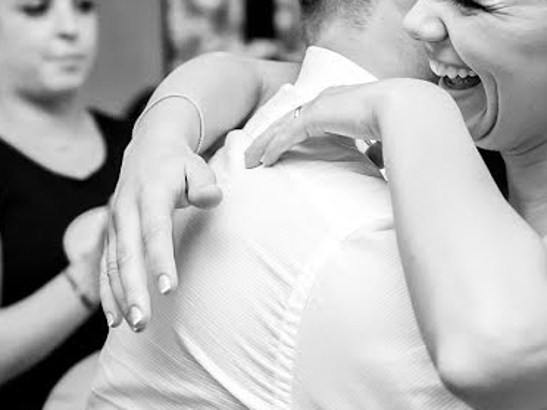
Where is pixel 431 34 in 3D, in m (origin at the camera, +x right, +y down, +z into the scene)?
(0.14, -0.15, 1.35)

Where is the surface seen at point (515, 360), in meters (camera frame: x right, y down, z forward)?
(0.17, 0.11, 1.07)

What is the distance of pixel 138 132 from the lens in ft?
5.09

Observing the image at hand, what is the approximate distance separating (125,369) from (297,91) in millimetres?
317

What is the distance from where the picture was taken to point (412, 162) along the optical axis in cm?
118

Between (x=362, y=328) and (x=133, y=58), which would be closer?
(x=362, y=328)

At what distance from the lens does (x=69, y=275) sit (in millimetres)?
2450

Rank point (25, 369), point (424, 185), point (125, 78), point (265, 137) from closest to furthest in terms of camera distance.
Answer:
point (424, 185)
point (265, 137)
point (25, 369)
point (125, 78)

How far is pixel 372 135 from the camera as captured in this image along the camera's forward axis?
128 centimetres

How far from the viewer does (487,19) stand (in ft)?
4.37

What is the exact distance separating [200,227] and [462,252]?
0.33 meters

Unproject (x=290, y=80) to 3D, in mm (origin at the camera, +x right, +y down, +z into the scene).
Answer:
(21, -158, 1897)

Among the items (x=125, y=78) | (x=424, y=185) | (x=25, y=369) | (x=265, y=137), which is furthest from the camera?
(x=125, y=78)

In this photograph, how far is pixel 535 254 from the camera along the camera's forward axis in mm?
1122

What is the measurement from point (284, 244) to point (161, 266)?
0.35 ft

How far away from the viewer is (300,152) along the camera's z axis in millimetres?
1392

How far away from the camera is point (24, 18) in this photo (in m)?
2.94

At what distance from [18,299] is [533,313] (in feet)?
5.75

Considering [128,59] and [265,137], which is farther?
[128,59]

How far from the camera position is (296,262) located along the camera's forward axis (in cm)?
125

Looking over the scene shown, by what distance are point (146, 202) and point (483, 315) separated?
38 cm

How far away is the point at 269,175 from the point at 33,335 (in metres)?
1.20

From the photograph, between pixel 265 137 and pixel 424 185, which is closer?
pixel 424 185
